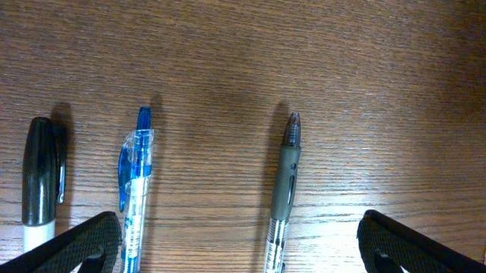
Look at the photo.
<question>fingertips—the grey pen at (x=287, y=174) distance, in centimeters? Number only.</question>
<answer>4.1</answer>
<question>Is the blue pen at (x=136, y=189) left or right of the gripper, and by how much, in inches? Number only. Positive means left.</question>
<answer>2.0</answer>
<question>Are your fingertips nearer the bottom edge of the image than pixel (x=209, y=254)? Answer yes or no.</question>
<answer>No.</answer>
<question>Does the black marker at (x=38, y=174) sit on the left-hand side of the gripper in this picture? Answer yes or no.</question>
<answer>Yes.</answer>
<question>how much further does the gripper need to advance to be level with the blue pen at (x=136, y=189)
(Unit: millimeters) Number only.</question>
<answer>25</answer>
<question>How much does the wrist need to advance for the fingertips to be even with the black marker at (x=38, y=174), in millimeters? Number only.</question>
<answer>20</answer>
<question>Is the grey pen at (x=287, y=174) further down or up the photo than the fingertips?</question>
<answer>Up.</answer>
